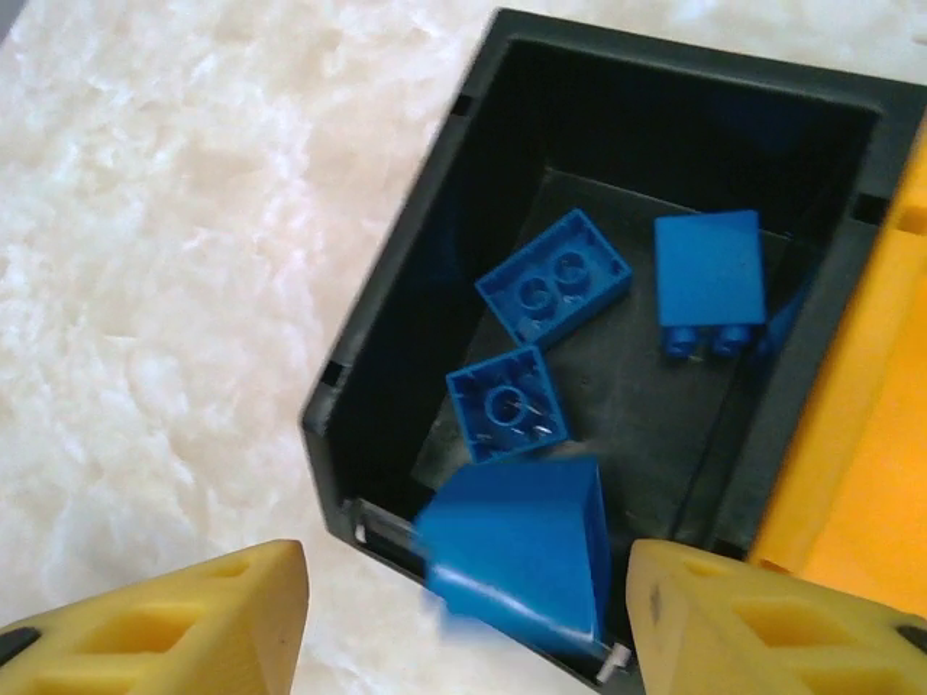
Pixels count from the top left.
Q1. Does a push to the right in the image carry the small blue brick at pixel (710, 254) away from or toward the small blue lego at pixel (558, 281)? Format: JSON
A1. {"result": "away from"}

Q2. If every pixel's x is replaced by image width minus x, does the small blue brick at pixel (710, 254) then sit to the right or left of the small blue lego at pixel (558, 281)? Format: JSON
A2. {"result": "left"}

